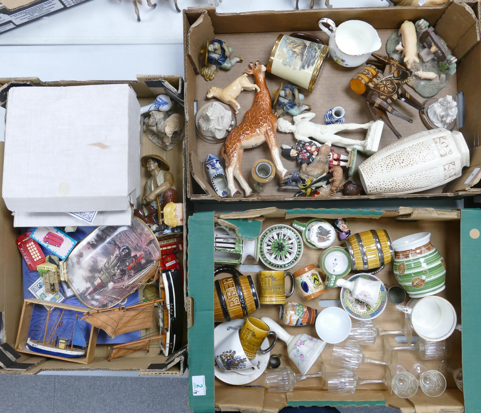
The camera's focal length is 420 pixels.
Operator: What is the distance between the camera and the ceramic giraffe figurine @ column 253, row 135? Answer in meters. Tell me briefly.
Robot: The depth is 0.918 m.
Operator: Can you tell how far the ceramic spill vase @ column 415, row 163 is from the camera? Answer in meters. Tell me briefly.
Robot: Somewhere near 0.873 m.
Operator: At what distance from the camera does the toby style figurine @ column 157, row 194 appear? Answer in meters. Tell me briefly.
Robot: About 0.951 m.
Operator: Which has the lower depth value, the surface at column 136, row 32 or the surface at column 402, row 262? Tell me briefly.
Robot: The surface at column 402, row 262 is the nearer one.
Operator: Given 2 m, is the white nude figurine @ column 331, row 130 nearer the camera than that?
Robot: Yes.
Operator: How far away does the surface at column 226, row 30 sit from the point where this was shot? Answer in meters. Tell me briefly.
Robot: That's 0.981 m.
